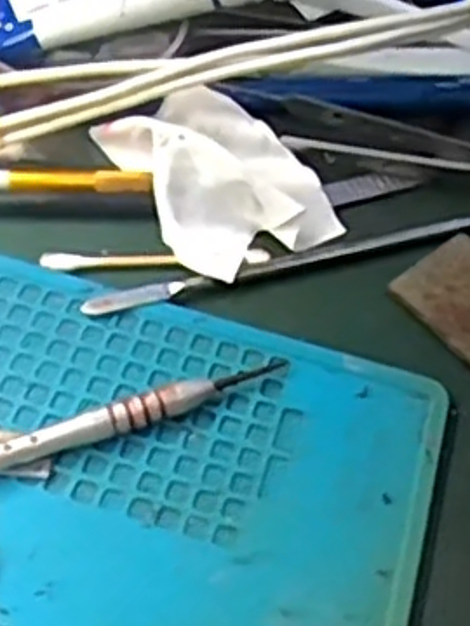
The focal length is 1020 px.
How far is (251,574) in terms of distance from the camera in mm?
267

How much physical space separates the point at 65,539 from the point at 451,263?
0.494 ft

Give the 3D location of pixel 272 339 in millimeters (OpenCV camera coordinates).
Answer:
(11, 8, 307)

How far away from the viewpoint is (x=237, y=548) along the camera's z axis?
0.27 meters

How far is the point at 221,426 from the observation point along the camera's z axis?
29.1 centimetres

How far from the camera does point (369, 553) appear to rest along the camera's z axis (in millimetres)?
273

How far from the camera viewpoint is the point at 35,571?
0.26m

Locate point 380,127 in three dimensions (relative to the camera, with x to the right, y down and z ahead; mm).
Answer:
(51, -65, 355)

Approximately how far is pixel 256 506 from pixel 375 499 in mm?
33

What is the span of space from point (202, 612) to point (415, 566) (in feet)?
0.19

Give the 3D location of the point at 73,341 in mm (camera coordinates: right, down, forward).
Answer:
(-48, 9, 303)

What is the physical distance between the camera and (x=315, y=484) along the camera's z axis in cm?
28.3

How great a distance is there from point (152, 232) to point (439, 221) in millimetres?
95

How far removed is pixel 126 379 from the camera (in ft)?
0.98

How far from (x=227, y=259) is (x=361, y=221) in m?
0.05

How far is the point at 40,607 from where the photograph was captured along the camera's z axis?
25.8cm

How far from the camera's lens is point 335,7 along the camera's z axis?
39.3cm

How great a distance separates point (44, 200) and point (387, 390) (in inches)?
4.96
